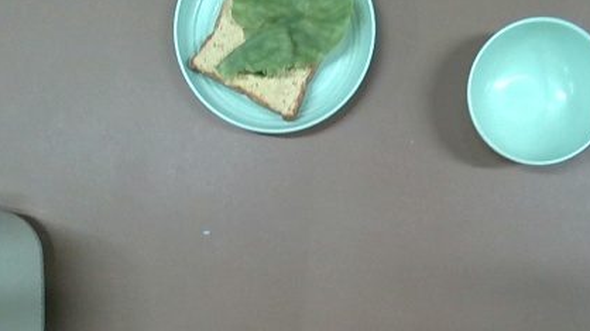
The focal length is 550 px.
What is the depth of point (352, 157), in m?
0.566
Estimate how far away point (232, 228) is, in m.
0.574
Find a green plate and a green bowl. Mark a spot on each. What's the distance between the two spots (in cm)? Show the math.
Green plate: pixel (196, 9), depth ≈ 55.2 cm
Green bowl: pixel (541, 90), depth ≈ 55.2 cm
Offset across the image ≈ 35.9 cm
Depth offset = 55.2 - 55.2 = 0.0 cm
Distance = sqrt(offset across the image^2 + depth offset^2) = sqrt(35.9^2 + 0.0^2) = 35.9 cm
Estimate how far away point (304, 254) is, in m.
0.574
